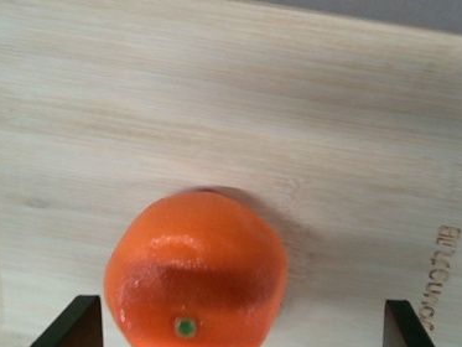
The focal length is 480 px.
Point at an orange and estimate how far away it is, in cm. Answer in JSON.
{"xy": [197, 269], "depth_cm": 17.8}
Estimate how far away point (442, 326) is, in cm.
23.6
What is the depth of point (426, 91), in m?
0.20
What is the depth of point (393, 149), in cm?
21.2
